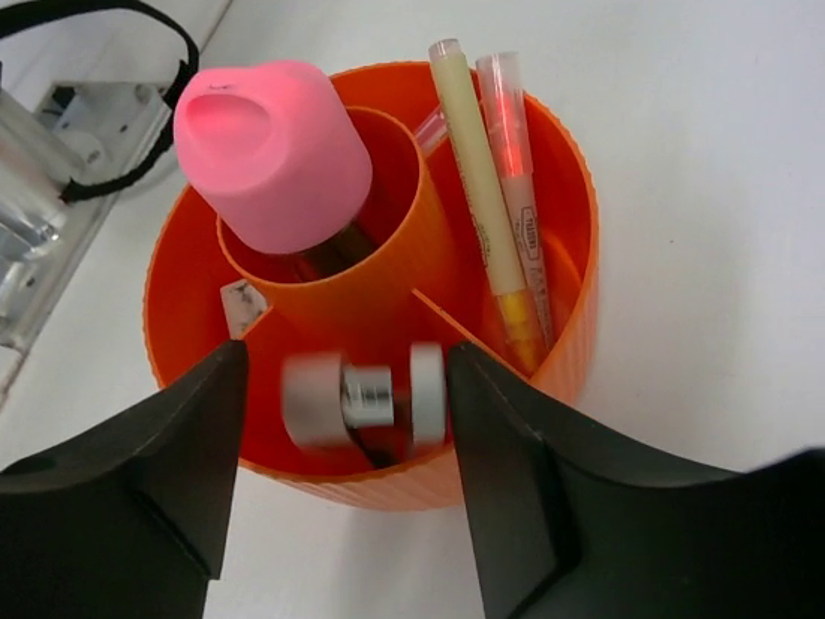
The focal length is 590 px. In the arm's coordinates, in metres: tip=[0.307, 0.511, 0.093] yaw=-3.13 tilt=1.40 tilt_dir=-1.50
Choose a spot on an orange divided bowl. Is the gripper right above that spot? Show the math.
Orange divided bowl: pixel (421, 290)
Going straight down, the gripper lands at: (354, 368)
Gap right in the picture: about 0.018 m
Gap up in the picture: about 0.022 m
Picture right, in the arm's axes = (cos(yaw), sin(yaw)) = (cos(-3.13), sin(-3.13)) = (-1.000, -0.012)
Picture up, in the arm's axes = (-sin(yaw), cos(yaw)) = (0.012, -1.000)
Move = gap right * picture right + gap up * picture up = 0.018 * (-1.000, -0.012) + 0.022 * (0.012, -1.000) = (-0.018, -0.022) m
New position = tip + move = (0.307, 0.511) + (-0.018, -0.022) = (0.289, 0.489) m
Distance to move = sqrt((-0.018)^2 + (-0.022)^2) = 0.028 m
Lined up (within 0.02 m)? 0.028 >= 0.02, so no
